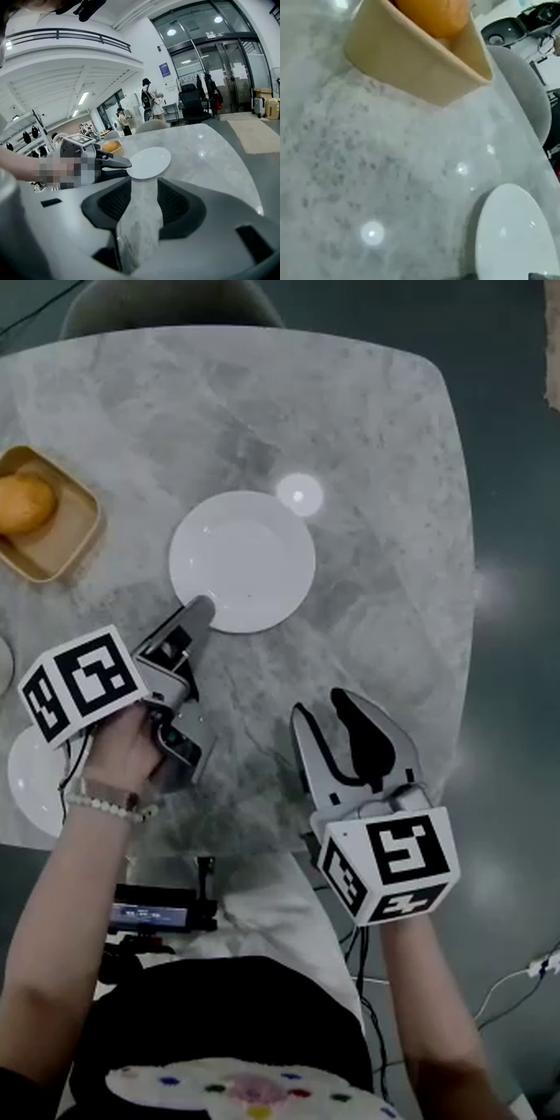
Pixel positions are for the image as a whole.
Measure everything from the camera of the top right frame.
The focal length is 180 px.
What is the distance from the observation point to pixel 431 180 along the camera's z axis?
10.9cm

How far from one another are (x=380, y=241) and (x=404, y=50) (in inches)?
3.77

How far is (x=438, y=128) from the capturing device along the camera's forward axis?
0.452 feet

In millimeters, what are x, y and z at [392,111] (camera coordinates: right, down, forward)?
(-17, -18, 120)

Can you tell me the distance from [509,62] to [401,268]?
0.441 m

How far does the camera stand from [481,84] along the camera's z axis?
0.127 meters

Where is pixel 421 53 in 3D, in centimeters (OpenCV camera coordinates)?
(-0.1, -4.8, 10.3)

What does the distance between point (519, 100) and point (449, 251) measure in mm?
403

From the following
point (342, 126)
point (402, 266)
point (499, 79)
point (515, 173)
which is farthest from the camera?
point (499, 79)

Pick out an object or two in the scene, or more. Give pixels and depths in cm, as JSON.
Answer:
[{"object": "plate", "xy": [509, 245], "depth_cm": 11.3}]

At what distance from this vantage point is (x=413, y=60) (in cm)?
10.8

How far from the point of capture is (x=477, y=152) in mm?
154

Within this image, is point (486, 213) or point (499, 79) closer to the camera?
point (486, 213)

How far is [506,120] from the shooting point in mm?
243

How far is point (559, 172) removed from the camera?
1.975m

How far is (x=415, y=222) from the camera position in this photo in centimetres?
8.9

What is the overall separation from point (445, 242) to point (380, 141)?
2.61 inches

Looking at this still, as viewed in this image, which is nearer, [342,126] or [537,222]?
[342,126]
